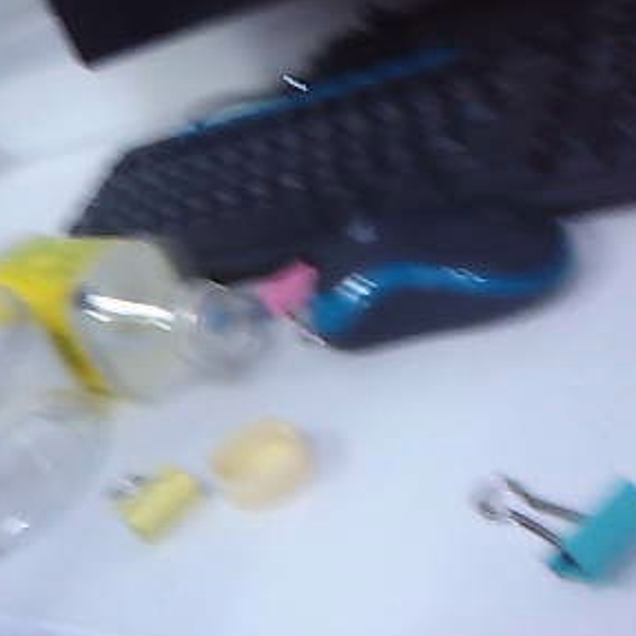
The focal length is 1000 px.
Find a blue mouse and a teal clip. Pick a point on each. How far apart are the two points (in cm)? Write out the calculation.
Blue mouse: at (442, 269), depth ≈ 34.5 cm
Teal clip: at (610, 535), depth ≈ 24.0 cm
Difference across the image ≈ 6.9 cm
Depth difference = 34.5 - 24.0 = 10.5 cm
Distance = √(difference across the image² + depth difference²) = √(6.9² + 10.5²) = 12.6 cm
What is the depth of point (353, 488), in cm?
31.3
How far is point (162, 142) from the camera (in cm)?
60.1
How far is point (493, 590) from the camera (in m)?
0.256
